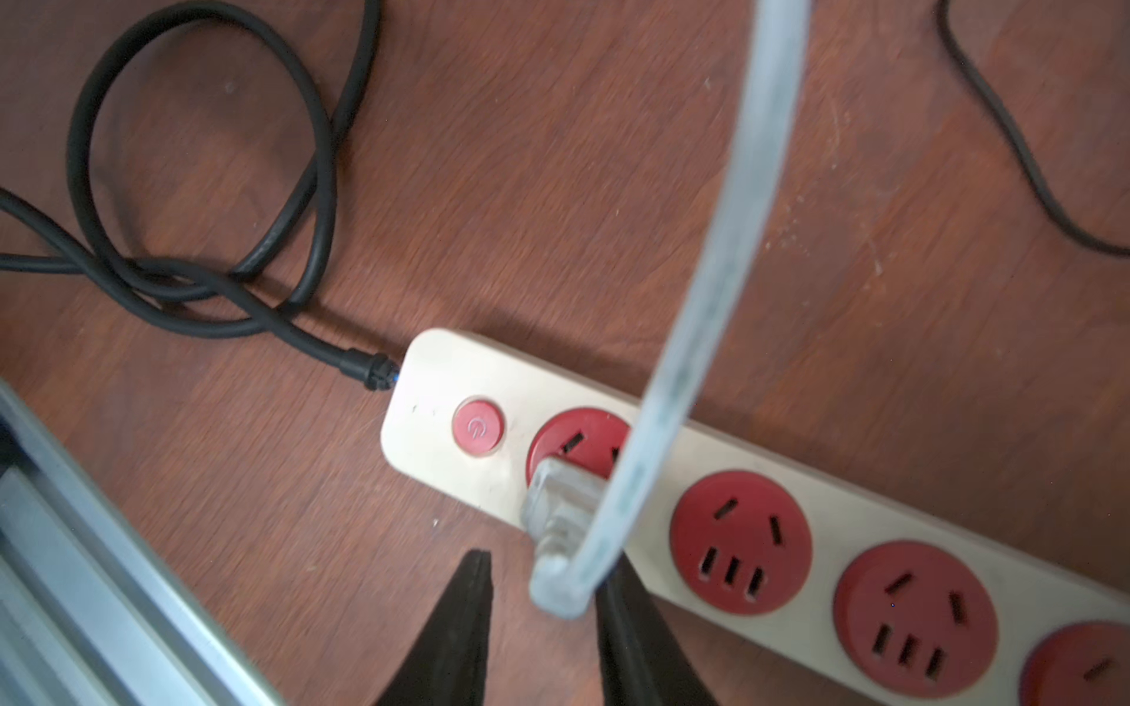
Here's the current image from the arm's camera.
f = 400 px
What does the button measure across (inches)? Just the number.
Answer: 0.7
depth of the socket
(in inches) Just the number.
Answer: 4.6
